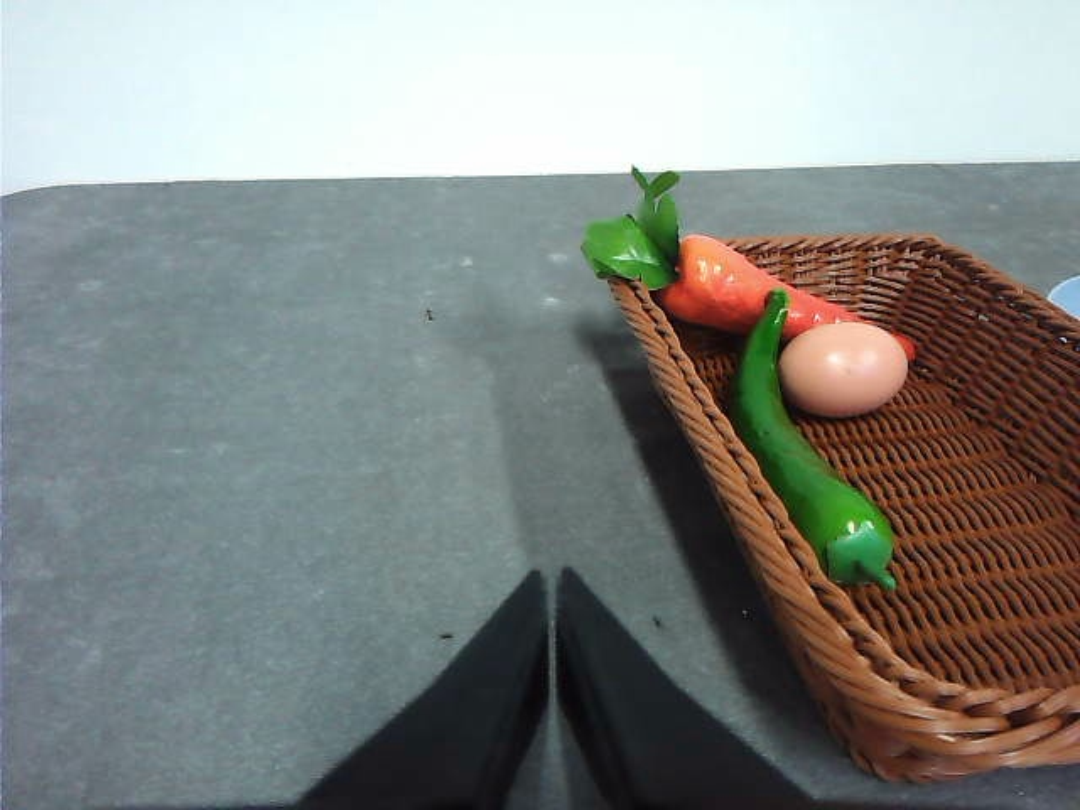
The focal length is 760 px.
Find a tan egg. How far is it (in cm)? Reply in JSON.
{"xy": [842, 370], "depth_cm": 34.2}
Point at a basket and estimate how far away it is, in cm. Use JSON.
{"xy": [945, 508], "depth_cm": 31.6}
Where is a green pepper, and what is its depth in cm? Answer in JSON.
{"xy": [802, 464], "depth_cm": 28.2}
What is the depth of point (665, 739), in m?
0.074
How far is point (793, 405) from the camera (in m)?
0.364
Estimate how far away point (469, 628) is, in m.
0.274
